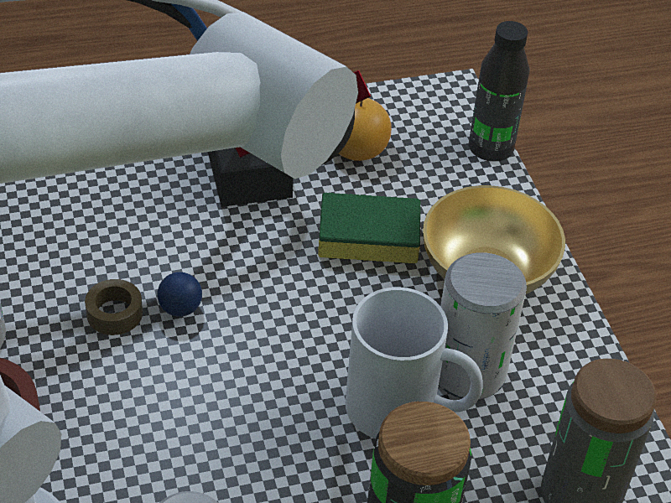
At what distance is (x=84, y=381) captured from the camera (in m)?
1.142

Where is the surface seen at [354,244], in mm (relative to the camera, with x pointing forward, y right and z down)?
(1238, 17, -7)

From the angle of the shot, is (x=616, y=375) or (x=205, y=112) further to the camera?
(x=616, y=375)

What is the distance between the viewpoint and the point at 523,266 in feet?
4.109

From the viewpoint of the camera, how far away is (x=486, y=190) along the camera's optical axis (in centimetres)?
126.4

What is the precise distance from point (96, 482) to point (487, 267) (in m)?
0.360

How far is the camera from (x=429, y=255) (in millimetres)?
1207

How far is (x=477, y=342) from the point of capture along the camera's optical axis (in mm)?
1087

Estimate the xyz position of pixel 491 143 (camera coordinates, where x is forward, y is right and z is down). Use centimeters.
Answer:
(134.0, 15.6, -10.8)

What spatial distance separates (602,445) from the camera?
98.0 cm

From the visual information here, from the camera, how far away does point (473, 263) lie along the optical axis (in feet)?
3.579

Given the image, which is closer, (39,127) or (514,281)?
(39,127)

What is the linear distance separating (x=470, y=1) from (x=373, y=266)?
200.2cm

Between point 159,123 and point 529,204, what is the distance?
57.0 centimetres

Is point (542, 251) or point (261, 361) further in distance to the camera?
point (542, 251)

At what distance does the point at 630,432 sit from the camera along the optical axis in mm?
972

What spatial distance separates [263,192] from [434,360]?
1.024 ft
